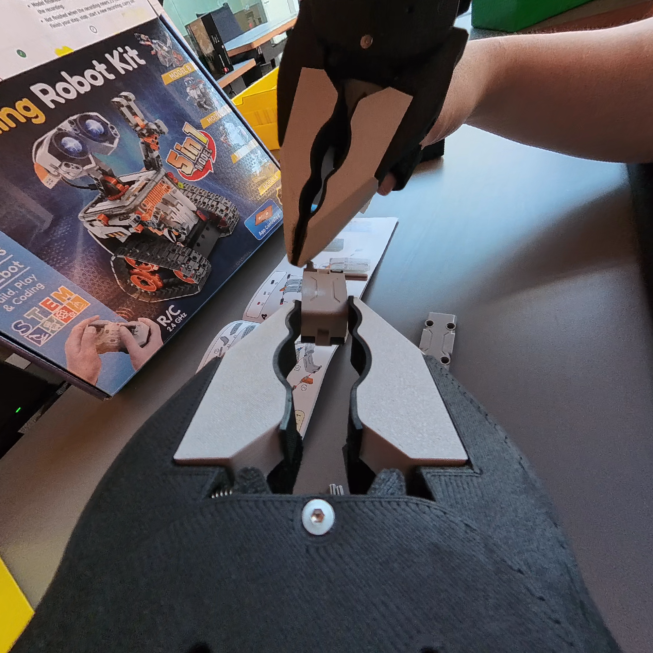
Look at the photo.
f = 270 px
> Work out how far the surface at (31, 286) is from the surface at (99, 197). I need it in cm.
9 centimetres
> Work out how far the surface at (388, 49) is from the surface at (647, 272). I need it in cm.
24 centimetres
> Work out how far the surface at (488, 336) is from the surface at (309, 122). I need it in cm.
19 centimetres
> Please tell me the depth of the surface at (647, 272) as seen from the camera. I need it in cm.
21 centimetres
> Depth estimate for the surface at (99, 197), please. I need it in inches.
10 inches
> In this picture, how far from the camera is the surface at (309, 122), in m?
0.15 metres
